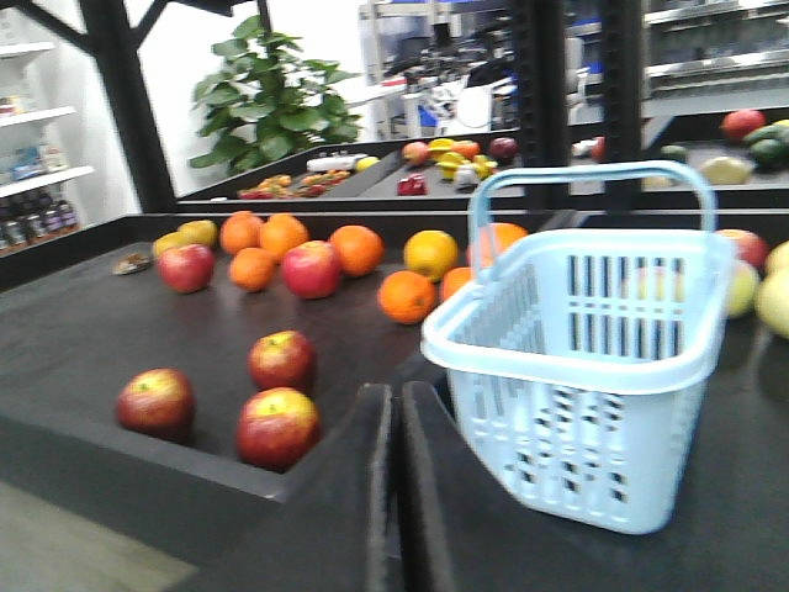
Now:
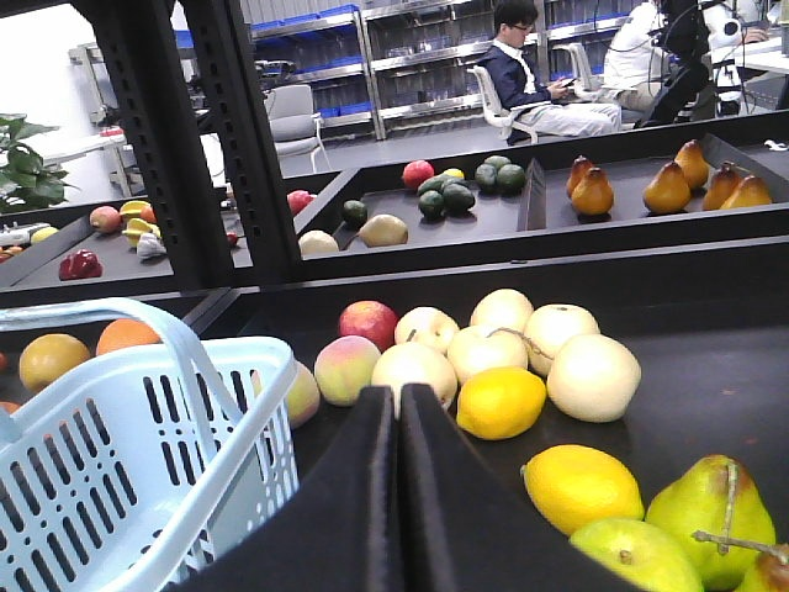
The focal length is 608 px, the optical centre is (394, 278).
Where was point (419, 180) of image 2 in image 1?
[745, 130]
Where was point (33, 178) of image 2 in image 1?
[337, 118]
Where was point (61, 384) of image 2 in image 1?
[516, 247]
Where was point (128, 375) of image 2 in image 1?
[556, 252]
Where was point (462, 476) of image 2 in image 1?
on the gripper
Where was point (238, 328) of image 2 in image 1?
hidden
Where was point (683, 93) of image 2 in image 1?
out of view
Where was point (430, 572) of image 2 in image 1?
on the gripper
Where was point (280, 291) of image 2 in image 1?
[630, 216]
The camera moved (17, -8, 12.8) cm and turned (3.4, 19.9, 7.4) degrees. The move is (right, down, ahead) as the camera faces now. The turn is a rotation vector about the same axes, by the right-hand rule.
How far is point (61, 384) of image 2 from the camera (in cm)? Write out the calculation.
Same point in image 1: (516, 247)
Lens distortion: small
With the camera's turn undone = (516, 247) rotated by (-3.4, -19.9, -7.4) degrees = (300, 282)
Disparity in x = 300 - 61 = 239 px
Pixels from centre = 300 - 394 = -94 px
Depth = (focal length * move right - pixels from centre * move ahead) / disparity = (608 * 17 - (-94) * 12.8) / 239 = (10336 - (-1203.2)) / 239 = 11539.2 / 239 = 48.3 cm
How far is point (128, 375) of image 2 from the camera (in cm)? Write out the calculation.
Same point in image 1: (556, 252)
Lens distortion: small
With the camera's turn undone = (556, 252) rotated by (-3.4, -19.9, -7.4) degrees = (339, 282)
Disparity in x = 339 - 128 = 211 px
Pixels from centre = 339 - 394 = -55 px
Depth = (focal length * move right - pixels from centre * move ahead) / disparity = (608 * 17 - (-55) * 12.8) / 211 = (10336 - (-704)) / 211 = 11040 / 211 = 52.3 cm
